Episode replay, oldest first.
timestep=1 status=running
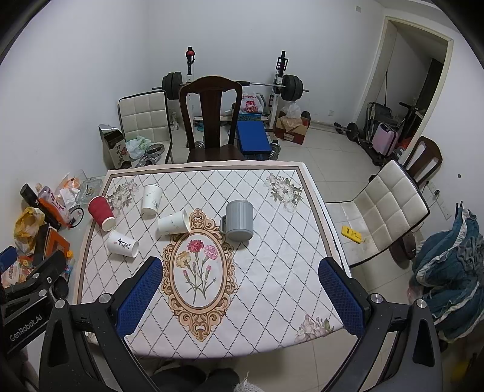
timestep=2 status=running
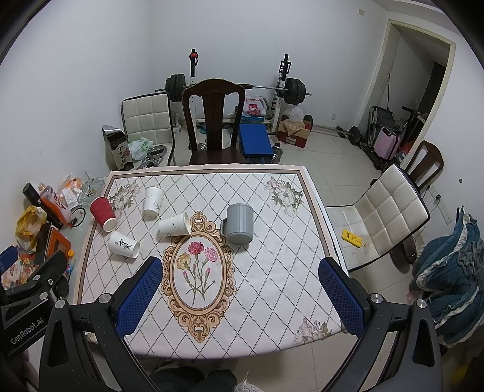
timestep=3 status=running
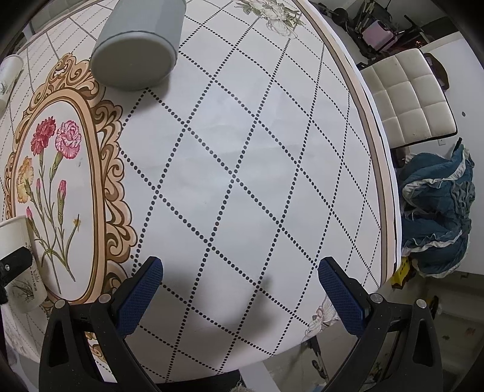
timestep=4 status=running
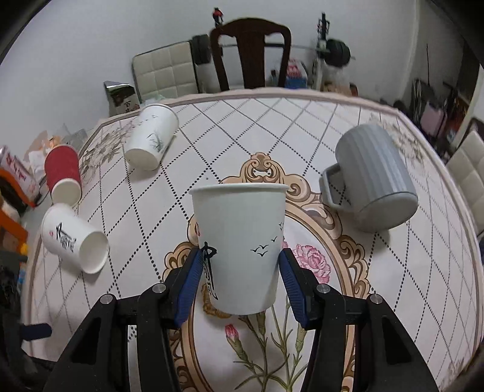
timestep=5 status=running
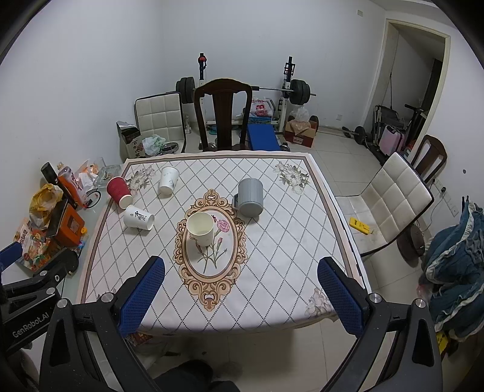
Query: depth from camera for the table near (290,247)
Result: 53.3cm
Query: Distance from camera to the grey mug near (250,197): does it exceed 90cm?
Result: no
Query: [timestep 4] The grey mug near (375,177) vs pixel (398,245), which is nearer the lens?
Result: the grey mug near (375,177)
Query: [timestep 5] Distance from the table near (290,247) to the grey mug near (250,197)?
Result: 19.4cm
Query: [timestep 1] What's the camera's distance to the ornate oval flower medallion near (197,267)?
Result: 49.9cm
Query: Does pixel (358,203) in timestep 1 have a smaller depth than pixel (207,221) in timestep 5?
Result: no
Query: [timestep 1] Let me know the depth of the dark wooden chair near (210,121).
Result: 118.6cm
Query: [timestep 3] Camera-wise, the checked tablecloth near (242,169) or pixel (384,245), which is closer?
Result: the checked tablecloth near (242,169)
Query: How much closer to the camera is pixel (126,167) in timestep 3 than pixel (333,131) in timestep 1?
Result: 241.2cm
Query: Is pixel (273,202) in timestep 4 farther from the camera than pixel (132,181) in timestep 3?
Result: no
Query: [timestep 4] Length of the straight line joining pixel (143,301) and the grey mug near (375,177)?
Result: 19.3cm
